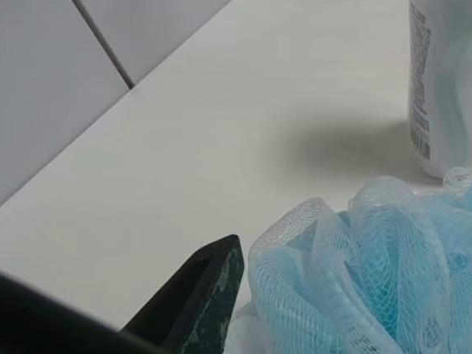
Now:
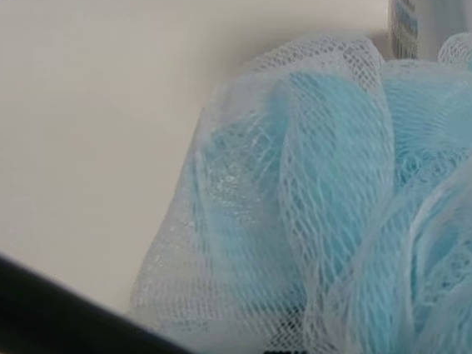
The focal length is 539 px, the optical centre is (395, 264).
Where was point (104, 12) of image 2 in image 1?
[192, 113]
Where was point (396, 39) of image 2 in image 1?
[414, 131]
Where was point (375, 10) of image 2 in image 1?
[398, 105]
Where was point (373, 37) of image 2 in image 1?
[396, 126]
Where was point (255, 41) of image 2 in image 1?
[306, 131]
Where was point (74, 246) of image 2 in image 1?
hidden
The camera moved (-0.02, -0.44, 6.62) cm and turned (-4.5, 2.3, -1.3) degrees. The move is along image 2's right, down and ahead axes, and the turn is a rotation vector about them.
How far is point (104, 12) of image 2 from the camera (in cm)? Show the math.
Match in image 1: (192, 113)
Lens distortion: small
Without the rotation = (192, 113) rotated by (4.5, -2.3, 1.3) degrees = (165, 58)
Shift in x = 165 - 104 = 61 px
Pixels from centre = 165 - 395 = -230 px
Depth = (focal length * move right - pixels from centre * move ahead) / shift = (539 * (-0.02) - (-230) * 6.62) / 61 = (-10.78 - (-1522.6)) / 61 = 1511.82 / 61 = 24.8 cm
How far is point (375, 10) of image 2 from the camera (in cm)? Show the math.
Match in image 1: (398, 105)
Lens distortion: small
Without the rotation = (398, 105) rotated by (4.5, -2.3, 1.3) degrees = (380, 58)
Shift in y = 58 - 10 = 48 px
Pixels from centre = 58 - 264 = -206 px
Depth = (focal length * move down - pixels from centre * move ahead) / shift = (539 * (-0.44) - (-206) * 6.62) / 48 = (-237.16 - (-1363.72)) / 48 = 1126.56 / 48 = 23.5 cm
